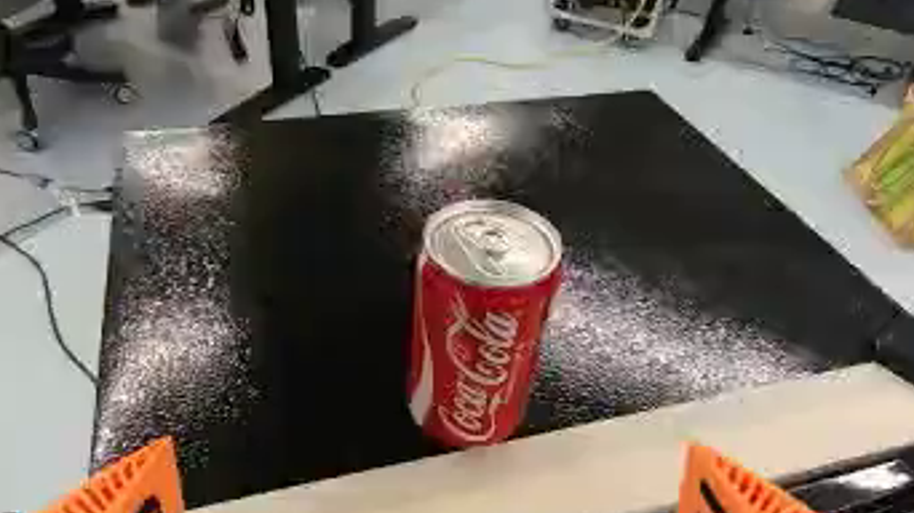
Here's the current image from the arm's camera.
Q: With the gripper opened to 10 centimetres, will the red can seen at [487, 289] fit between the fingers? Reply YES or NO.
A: YES
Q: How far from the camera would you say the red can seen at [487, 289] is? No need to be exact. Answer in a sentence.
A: The range from the camera to the red can seen at [487, 289] is 24 centimetres.
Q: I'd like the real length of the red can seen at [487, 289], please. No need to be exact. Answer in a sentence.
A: A ruler laid along the red can seen at [487, 289] would read about 11 centimetres.
